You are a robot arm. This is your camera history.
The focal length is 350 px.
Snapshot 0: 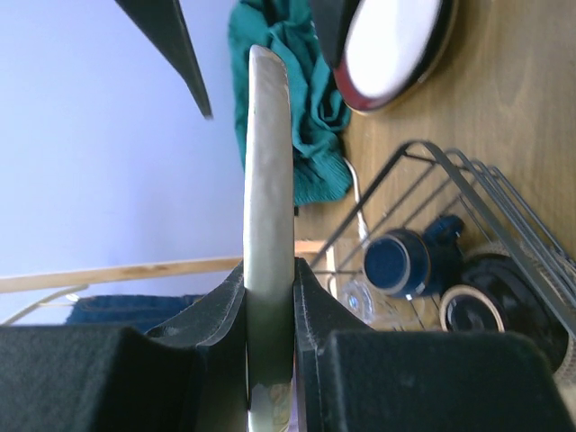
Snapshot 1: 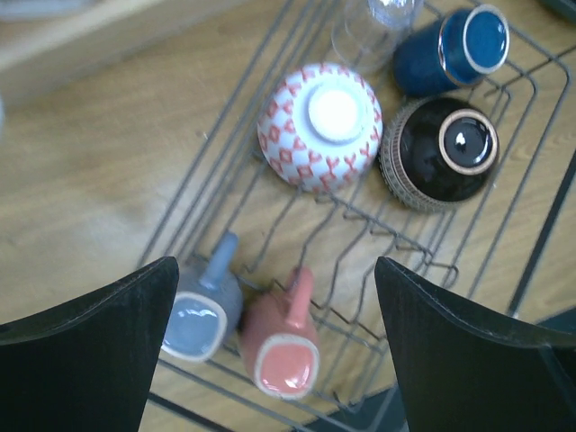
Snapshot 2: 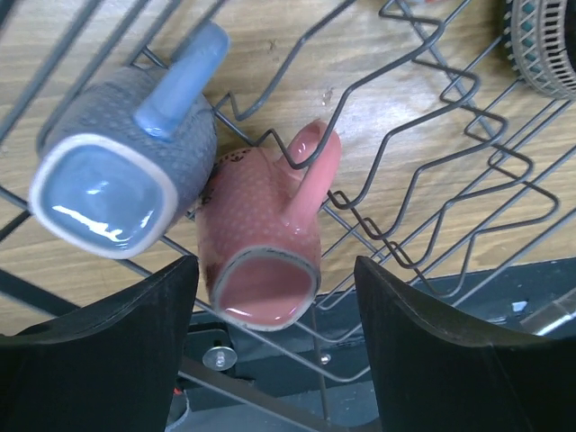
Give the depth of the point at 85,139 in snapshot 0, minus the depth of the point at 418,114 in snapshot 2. 35.0 cm
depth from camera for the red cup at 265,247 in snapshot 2 13.8 cm
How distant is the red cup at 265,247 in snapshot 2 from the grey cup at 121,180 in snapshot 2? 5.7 cm
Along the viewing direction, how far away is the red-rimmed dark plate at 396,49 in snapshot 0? 34.8 cm
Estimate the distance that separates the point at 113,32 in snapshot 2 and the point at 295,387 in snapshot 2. 33.4 cm
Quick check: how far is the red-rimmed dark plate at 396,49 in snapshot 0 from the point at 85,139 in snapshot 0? 51.1 cm
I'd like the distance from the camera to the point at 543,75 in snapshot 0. 27.4 cm
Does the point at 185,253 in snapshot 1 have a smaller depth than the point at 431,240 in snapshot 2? no
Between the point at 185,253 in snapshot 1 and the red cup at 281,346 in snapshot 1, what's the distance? 14.7 cm
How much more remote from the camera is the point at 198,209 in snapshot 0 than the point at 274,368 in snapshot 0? 56.7 cm
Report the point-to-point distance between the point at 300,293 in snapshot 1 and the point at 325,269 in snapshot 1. 9.8 cm
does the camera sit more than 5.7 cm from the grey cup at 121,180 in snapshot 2 yes
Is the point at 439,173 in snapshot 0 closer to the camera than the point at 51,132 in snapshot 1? no
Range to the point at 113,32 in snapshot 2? 18.1 cm
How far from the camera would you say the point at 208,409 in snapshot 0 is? 6.4 cm
